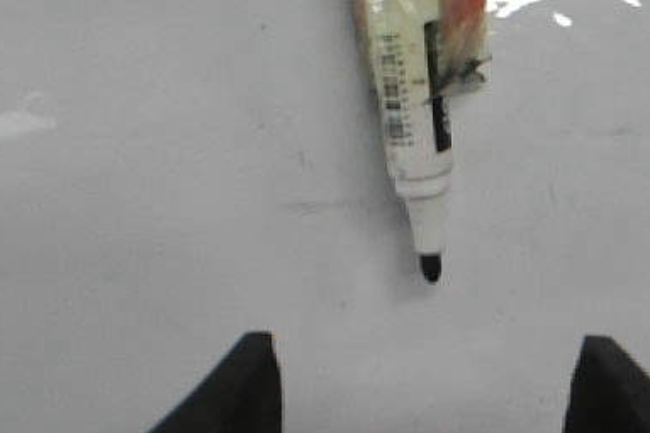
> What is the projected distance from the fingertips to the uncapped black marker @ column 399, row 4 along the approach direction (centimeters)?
7.0
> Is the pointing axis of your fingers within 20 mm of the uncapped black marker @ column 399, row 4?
no
